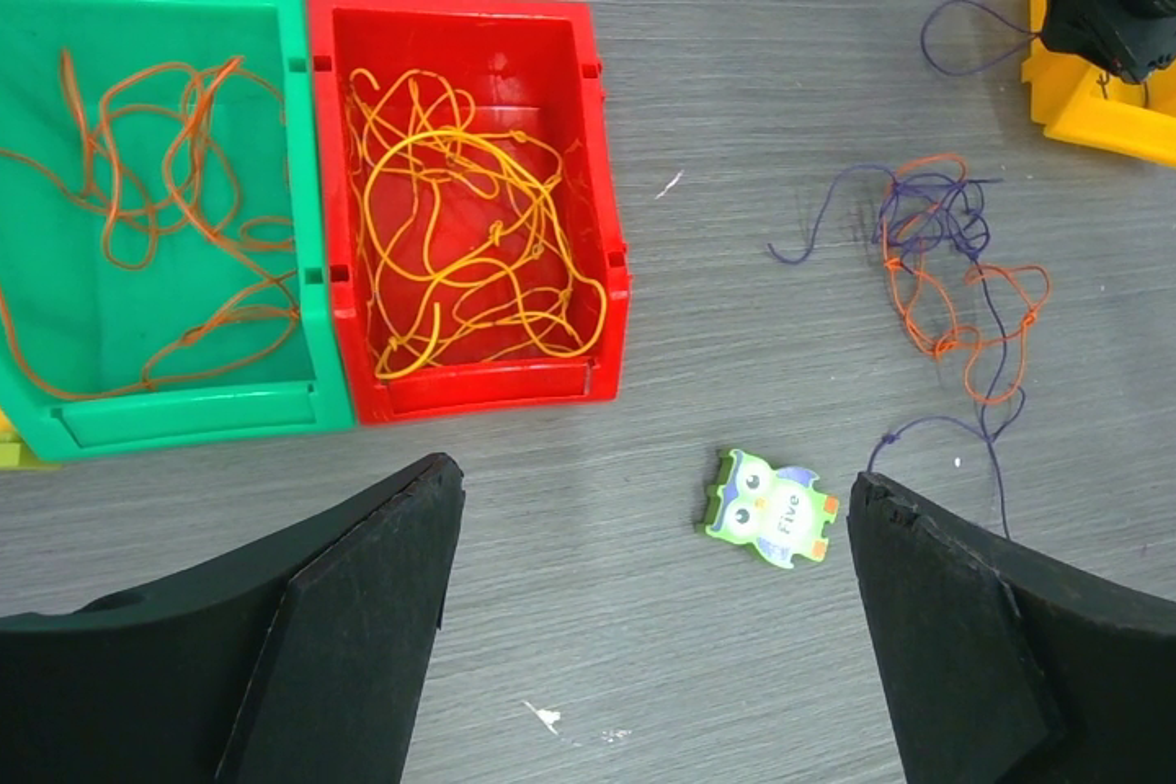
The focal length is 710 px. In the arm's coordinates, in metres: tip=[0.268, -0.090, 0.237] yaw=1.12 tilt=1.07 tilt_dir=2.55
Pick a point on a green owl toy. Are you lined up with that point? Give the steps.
Green owl toy: at (766, 507)
Where the gripper would land if lowered vertically: (547, 504)
Offset right in the picture ≈ 0.113 m
Offset up in the picture ≈ -0.002 m
Picture right, in the arm's axes = (cos(yaw), sin(yaw)) = (cos(1.12), sin(1.12)) = (0.436, 0.900)
Picture up, in the arm's axes = (-sin(yaw), cos(yaw)) = (-0.900, 0.436)
Move = offset right × picture right + offset up × picture up = 0.113 × (0.436, 0.900) + (-0.002) × (-0.900, 0.436) = (0.051, 0.101) m
Goal = tip + move = (0.268, -0.090) + (0.051, 0.101) = (0.319, 0.011) m
Distance to move = √(0.051² + 0.101²) = 0.113 m
Lined up (within 0.02 m)? 0.113 ≥ 0.02, so no
